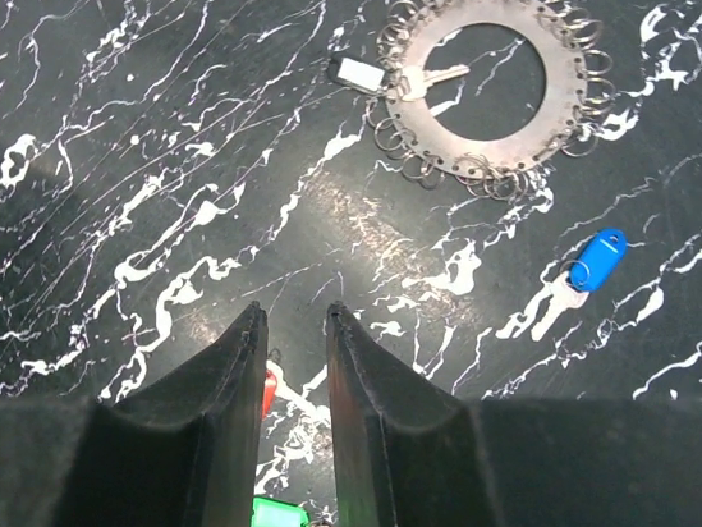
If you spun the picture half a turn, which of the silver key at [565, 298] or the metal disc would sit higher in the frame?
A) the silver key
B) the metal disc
A
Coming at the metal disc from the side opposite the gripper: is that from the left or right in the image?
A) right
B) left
A
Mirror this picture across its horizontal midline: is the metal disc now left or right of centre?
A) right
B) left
A
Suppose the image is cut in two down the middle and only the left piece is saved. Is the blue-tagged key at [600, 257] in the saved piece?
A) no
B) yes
A
